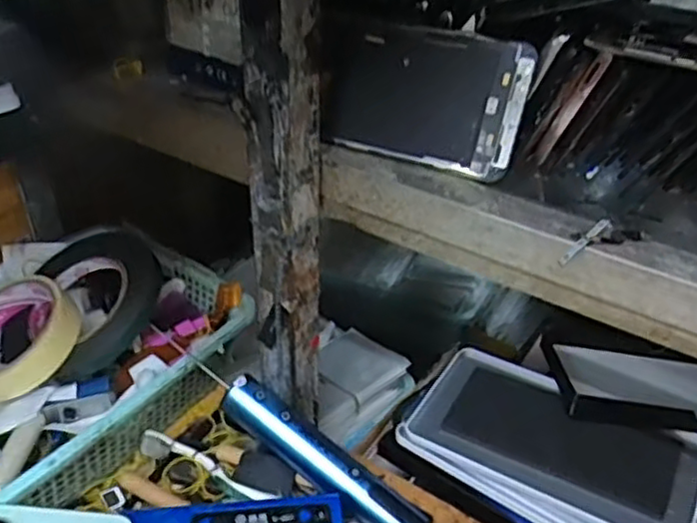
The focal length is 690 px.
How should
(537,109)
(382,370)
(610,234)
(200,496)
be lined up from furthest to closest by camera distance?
(382,370)
(200,496)
(537,109)
(610,234)

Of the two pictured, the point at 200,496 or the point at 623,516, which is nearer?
the point at 623,516

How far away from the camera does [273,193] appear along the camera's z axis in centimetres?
37.5

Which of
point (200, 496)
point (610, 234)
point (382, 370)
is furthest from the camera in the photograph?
point (382, 370)

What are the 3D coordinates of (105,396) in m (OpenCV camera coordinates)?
(-0.168, 0.093, 0.476)

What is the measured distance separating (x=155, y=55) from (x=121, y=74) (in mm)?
26

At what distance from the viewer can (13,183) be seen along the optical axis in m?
0.522

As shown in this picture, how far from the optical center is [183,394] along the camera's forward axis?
0.505m

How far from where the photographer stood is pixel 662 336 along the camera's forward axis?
1.053 feet

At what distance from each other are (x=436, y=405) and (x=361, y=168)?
19.0cm

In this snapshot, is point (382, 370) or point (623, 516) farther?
point (382, 370)

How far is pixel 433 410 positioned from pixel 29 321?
0.977ft

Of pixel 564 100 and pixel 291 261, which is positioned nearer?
pixel 564 100

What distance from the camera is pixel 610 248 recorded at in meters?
0.320

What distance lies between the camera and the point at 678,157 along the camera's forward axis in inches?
13.03

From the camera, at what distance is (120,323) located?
1.588 feet

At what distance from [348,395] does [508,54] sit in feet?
1.206

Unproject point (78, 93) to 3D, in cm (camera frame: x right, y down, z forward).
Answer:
(-19.0, -11.8, 48.5)

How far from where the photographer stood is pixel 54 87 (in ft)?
1.623

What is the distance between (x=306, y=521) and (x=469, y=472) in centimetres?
11.4

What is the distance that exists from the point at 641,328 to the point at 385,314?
0.475m

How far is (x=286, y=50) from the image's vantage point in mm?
326

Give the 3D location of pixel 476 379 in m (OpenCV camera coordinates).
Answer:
(0.093, 0.086, 0.502)
